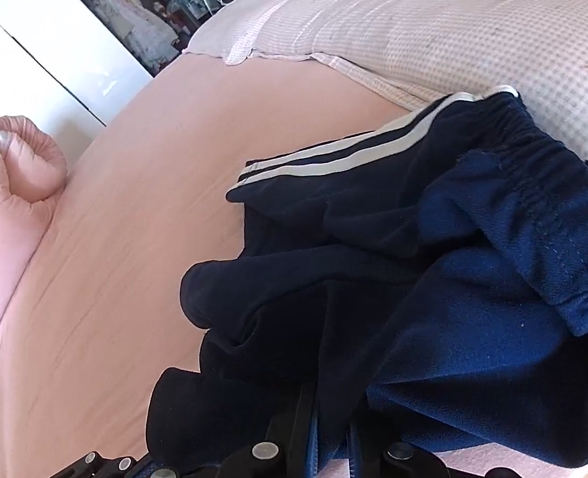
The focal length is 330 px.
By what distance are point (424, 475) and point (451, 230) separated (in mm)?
79

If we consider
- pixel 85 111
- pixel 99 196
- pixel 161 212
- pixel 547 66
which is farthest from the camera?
pixel 85 111

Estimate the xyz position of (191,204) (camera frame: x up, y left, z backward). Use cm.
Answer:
(3.5, 9.8, -30.8)

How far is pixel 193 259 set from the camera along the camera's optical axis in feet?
0.839

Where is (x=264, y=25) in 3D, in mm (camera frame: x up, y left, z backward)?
(393, 64, -515)

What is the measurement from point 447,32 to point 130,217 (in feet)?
1.272

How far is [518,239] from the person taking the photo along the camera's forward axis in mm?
84

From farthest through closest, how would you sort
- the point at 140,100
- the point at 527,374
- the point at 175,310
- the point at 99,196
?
1. the point at 140,100
2. the point at 99,196
3. the point at 175,310
4. the point at 527,374

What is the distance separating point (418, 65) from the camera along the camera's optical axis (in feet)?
0.747

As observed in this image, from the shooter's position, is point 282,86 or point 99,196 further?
point 99,196

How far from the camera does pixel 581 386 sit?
6.6cm

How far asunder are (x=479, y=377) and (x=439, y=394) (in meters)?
0.015

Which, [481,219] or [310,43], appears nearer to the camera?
[481,219]

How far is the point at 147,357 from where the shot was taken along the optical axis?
0.225 m

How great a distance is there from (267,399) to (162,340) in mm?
135

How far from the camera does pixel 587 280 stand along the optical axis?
0.217 ft

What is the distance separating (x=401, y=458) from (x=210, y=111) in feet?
1.551

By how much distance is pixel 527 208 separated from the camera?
84 millimetres

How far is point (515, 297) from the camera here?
0.287ft

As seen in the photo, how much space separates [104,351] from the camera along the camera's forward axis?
0.870 ft

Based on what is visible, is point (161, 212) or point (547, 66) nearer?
point (547, 66)

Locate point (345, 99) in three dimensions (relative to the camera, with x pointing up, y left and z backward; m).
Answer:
(0.128, -0.043, -0.282)

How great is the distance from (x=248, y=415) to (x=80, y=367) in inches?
10.65
